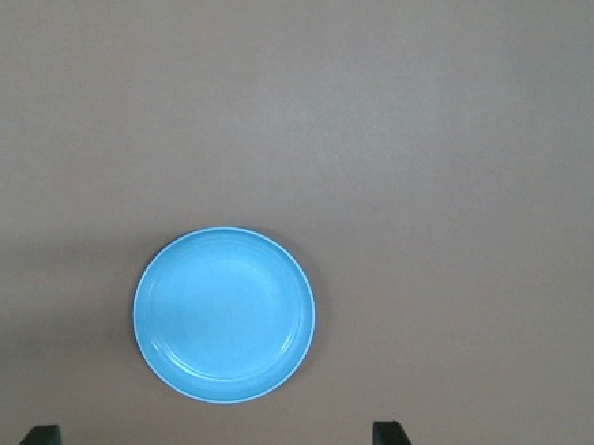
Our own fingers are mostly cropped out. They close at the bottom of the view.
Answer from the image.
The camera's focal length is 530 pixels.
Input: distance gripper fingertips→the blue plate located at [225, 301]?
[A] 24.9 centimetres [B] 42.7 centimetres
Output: B
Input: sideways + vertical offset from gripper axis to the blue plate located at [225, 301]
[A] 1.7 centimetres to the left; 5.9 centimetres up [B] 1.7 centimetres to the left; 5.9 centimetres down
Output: B
